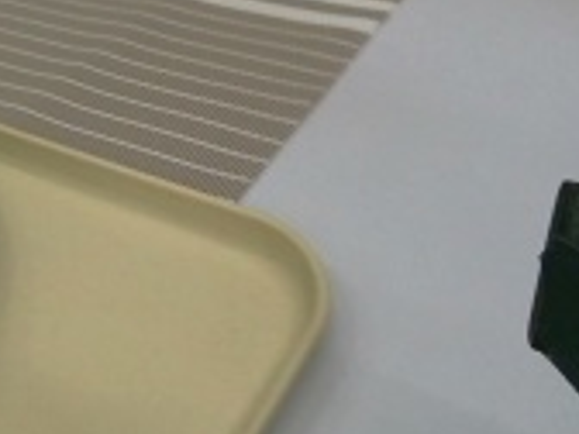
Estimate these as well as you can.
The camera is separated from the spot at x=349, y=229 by 242 mm.
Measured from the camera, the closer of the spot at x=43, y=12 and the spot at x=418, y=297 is the spot at x=418, y=297.
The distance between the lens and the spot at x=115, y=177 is 241 mm.
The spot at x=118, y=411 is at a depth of 186 mm.
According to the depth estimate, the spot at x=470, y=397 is 197 mm from the camera.
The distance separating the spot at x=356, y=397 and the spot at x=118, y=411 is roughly 59 mm.
